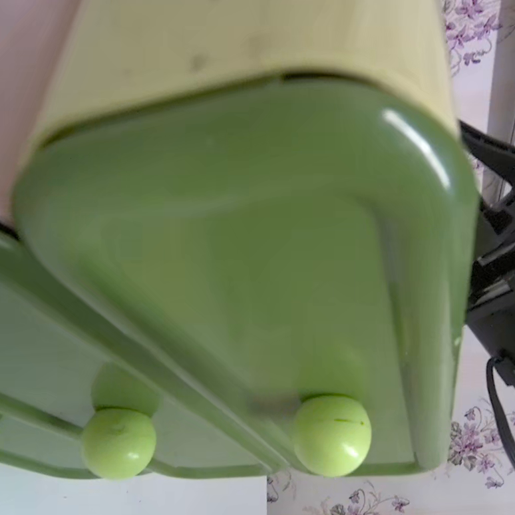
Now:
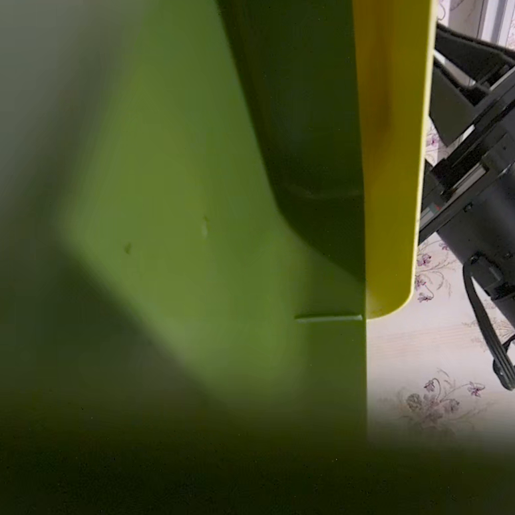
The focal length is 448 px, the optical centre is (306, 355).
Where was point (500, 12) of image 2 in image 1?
out of view
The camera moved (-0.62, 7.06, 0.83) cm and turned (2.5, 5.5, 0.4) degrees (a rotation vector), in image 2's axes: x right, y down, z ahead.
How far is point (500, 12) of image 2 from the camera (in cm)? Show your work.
In image 1: out of view, so can't triangulate
Estimated depth ≈ 46.1 cm
